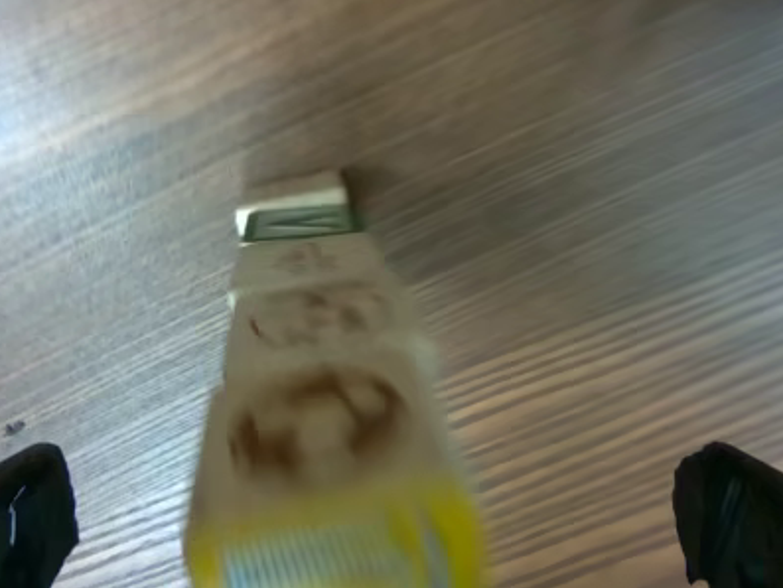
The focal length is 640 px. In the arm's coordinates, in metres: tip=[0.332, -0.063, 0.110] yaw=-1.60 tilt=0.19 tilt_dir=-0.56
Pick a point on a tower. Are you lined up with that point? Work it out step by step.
Tower: pixel (328, 389)
Going straight down, the gripper lands at: (347, 242)
Offset right in the image ≈ -0.008 m
Offset up in the image ≈ 0.019 m (measured parallel to the ground, though from here the point appears below the landing spot)
Image right, in the arm's axes = (cos(yaw), sin(yaw)) = (cos(-1.60), sin(-1.60)) = (-0.029, -1.000)
Image up, in the arm's axes = (-sin(yaw), cos(yaw)) = (1.000, -0.029)
Move = offset right * image right + offset up * image up = -0.008 * (-0.029, -1.000) + 0.019 * (1.000, -0.029) = (0.019, 0.007) m
New position = tip + move = (0.332, -0.063) + (0.019, 0.007) = (0.351, -0.056) m
Length of the move = sqrt(0.019^2 + 0.007^2) = 0.02025 m
Lined up (within 0.02 m)? 0.02025 >= 0.02, so no
